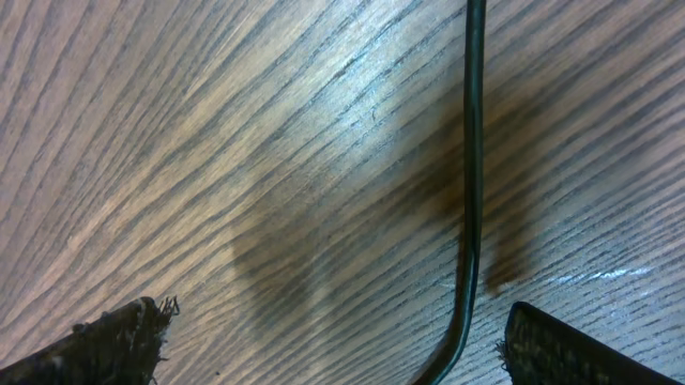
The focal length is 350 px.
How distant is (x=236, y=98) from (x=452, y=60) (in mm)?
69

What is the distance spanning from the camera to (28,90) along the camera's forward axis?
0.138 metres

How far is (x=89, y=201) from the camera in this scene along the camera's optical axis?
0.145 meters

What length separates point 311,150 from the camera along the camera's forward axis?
0.114 metres

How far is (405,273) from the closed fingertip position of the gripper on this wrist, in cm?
3.3

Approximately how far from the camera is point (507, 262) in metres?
0.108

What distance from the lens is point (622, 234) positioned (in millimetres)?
97

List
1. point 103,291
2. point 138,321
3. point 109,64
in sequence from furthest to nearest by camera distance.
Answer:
point 103,291 → point 109,64 → point 138,321

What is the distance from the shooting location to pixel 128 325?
3.07 inches

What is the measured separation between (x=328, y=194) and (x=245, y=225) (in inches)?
1.37

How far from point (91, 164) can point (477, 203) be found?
0.147 m

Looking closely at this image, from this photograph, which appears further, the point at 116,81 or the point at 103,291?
the point at 103,291

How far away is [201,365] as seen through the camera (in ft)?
0.504

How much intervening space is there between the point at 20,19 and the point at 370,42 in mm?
134

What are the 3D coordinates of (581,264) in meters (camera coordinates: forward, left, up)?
(0.102, -0.072, -0.022)

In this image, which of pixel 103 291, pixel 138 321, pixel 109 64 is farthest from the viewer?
pixel 103 291

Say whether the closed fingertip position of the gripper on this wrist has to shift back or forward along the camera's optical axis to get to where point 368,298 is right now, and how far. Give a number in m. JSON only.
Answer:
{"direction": "forward", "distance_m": 0.029}

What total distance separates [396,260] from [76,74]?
0.450 feet

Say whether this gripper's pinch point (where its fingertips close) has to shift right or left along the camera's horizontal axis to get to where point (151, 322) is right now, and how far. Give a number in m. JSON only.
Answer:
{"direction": "left", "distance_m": 0.048}

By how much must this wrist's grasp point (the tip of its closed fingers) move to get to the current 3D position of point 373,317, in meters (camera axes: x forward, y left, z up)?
(0.030, -0.012, -0.011)

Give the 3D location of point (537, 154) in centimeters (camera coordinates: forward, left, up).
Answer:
(9.8, -5.6, 1.0)

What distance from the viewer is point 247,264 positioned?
0.133 meters

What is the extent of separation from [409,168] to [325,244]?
0.040m

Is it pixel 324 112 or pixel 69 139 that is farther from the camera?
pixel 69 139

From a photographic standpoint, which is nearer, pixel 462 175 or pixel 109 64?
pixel 462 175

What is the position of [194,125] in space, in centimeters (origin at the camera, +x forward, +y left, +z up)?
(12.3, 5.2, 2.3)

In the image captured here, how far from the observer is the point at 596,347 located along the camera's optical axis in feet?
0.224
